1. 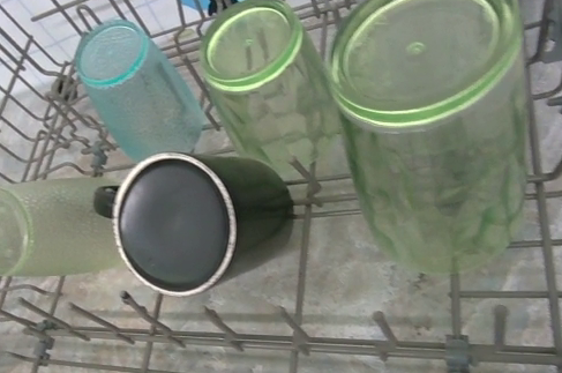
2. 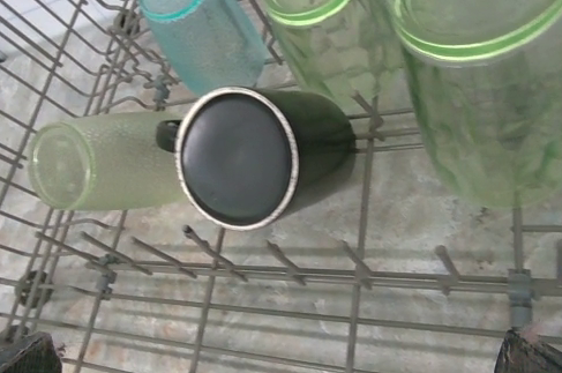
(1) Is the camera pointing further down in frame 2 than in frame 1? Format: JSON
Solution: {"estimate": "yes"}
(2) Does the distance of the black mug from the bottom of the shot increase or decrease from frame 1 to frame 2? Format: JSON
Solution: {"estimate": "increase"}
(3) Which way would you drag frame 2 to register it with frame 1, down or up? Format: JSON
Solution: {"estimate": "down"}
